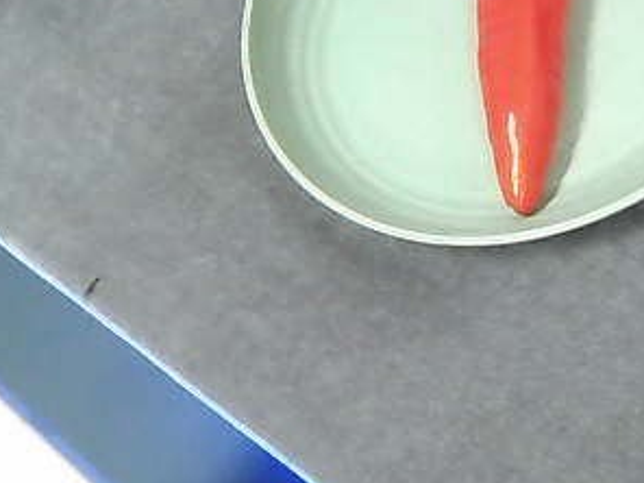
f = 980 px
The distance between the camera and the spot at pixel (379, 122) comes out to 38.5 cm.
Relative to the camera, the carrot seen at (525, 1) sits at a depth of 34.8 cm.
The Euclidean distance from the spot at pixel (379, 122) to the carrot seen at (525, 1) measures 7.0 cm.
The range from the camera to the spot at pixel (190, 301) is 38.4 cm.
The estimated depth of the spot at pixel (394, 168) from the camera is 37.4 cm.
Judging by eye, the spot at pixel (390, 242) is 36.6 cm from the camera.
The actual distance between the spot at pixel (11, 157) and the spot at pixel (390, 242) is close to 18.3 cm.
